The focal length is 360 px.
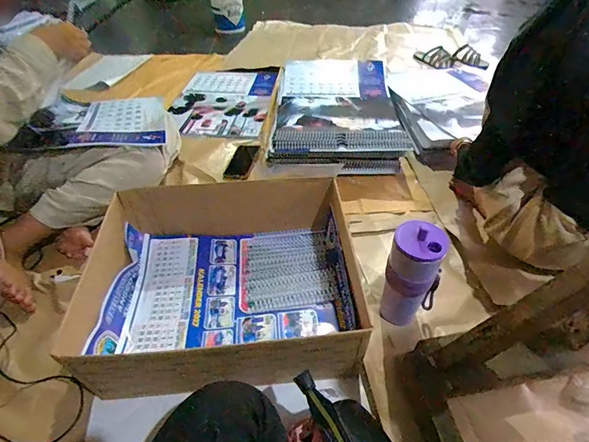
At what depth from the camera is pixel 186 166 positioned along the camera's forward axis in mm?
1068

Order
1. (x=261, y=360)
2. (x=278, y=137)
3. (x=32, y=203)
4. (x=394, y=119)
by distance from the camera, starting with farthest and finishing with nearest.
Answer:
(x=394, y=119) → (x=278, y=137) → (x=32, y=203) → (x=261, y=360)

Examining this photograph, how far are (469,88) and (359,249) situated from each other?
92.3 centimetres

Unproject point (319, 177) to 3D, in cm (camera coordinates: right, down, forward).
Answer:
(5.3, -9.2, 75.8)

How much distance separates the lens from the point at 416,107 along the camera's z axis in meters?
1.213

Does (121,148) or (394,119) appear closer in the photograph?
(121,148)

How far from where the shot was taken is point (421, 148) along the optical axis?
108.0 cm

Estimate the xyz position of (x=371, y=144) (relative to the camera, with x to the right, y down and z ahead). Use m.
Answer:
(0.216, -0.216, 1.013)

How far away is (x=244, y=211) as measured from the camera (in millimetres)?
919

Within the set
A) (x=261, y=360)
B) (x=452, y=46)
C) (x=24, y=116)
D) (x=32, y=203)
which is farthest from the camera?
(x=452, y=46)

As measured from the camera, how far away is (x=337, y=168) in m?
0.740

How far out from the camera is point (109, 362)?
19.66 inches

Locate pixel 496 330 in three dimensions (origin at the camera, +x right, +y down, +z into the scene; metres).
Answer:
(0.329, 0.179, 0.584)

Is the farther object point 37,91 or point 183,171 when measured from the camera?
point 183,171

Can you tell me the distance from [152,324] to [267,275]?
0.240 metres

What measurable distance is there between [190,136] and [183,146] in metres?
0.074

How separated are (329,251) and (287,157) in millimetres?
309

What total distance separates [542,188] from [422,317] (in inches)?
13.47

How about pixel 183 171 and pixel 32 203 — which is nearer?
pixel 32 203

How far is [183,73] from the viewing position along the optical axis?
1751mm

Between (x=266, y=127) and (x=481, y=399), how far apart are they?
98.2cm

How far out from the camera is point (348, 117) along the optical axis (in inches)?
45.94

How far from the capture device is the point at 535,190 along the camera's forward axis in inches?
27.79
